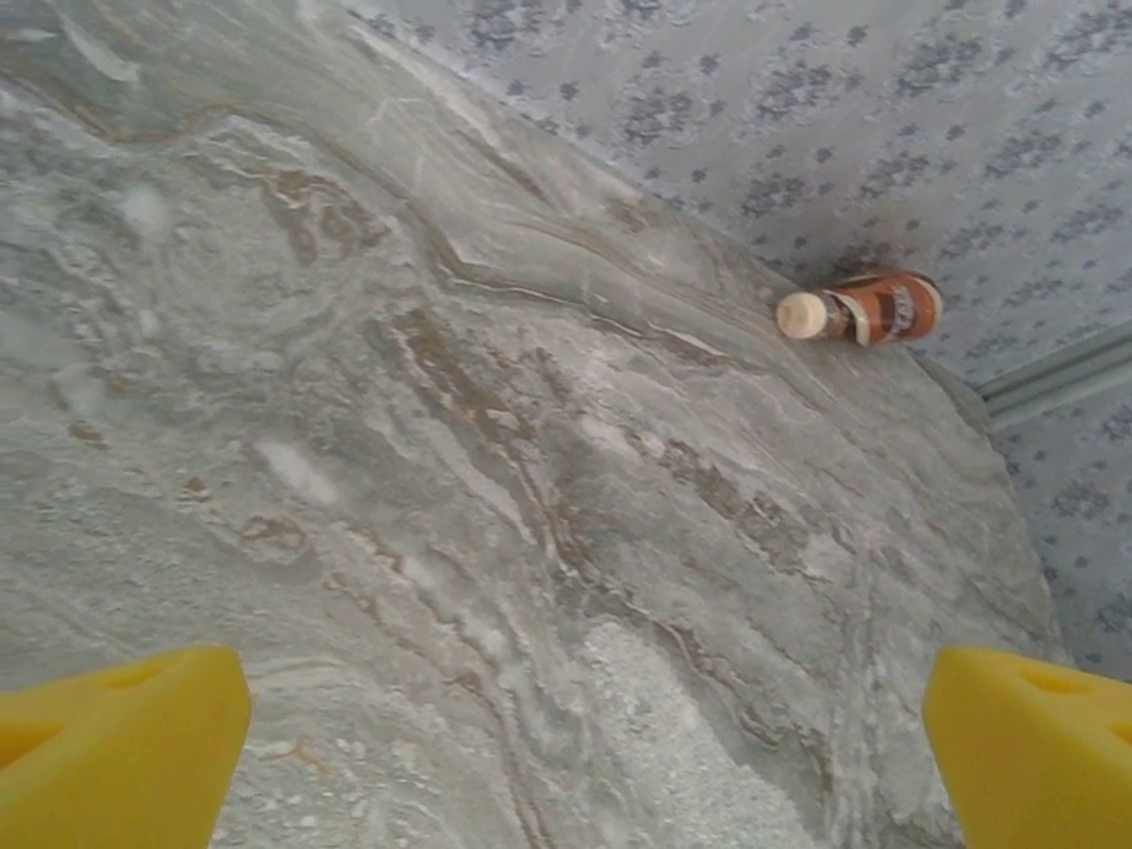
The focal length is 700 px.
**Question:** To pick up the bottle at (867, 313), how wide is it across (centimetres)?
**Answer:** Around 5.1 centimetres, I'd say.

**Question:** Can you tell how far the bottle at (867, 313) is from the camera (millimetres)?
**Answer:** Approximately 513 millimetres.

